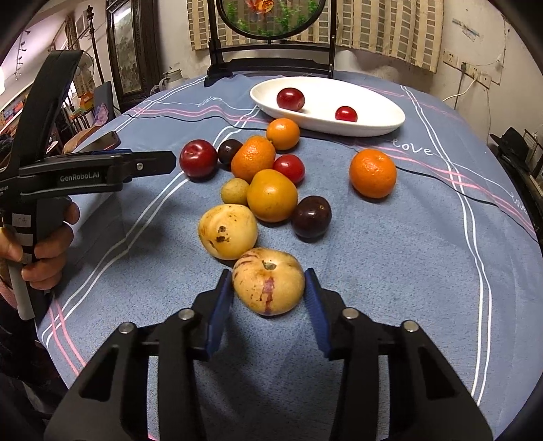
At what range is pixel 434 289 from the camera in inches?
4.41

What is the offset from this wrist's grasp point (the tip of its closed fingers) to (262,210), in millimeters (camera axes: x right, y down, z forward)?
(-5, -44, 16)

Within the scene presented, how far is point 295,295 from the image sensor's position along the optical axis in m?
0.102

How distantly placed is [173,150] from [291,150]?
15.1cm

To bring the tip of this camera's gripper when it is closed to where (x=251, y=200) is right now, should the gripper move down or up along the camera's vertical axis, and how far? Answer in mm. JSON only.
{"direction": "up", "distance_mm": 51}

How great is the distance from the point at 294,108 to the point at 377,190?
0.597 ft

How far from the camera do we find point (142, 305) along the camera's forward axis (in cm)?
11.5

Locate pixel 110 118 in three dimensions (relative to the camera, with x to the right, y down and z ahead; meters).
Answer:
(-1.448, -0.935, 1.317)

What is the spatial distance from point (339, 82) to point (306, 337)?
1.473 ft

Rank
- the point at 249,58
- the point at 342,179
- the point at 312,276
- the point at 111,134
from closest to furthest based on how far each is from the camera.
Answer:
the point at 312,276 → the point at 342,179 → the point at 111,134 → the point at 249,58

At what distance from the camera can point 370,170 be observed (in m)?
0.156

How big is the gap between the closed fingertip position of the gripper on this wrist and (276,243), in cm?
2.9

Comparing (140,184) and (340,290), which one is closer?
(340,290)

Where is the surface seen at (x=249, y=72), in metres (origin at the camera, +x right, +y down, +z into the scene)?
(-0.061, -0.470, 0.536)

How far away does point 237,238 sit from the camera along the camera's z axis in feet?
0.390

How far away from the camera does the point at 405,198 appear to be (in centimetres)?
17.0

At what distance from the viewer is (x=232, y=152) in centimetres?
19.4

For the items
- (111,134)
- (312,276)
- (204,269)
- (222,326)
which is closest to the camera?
(222,326)

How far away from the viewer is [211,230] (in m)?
0.120

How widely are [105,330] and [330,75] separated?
0.587 m

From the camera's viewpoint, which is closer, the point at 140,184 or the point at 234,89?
the point at 140,184

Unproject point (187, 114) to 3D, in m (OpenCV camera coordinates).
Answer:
(-0.150, -0.198, 0.329)

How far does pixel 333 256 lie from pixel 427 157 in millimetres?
213

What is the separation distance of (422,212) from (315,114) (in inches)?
8.31

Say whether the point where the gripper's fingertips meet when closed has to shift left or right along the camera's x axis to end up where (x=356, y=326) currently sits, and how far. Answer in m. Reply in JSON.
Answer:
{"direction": "right", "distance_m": 0.032}

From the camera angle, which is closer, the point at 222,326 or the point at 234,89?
the point at 222,326

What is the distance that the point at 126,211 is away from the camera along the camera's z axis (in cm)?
17.5
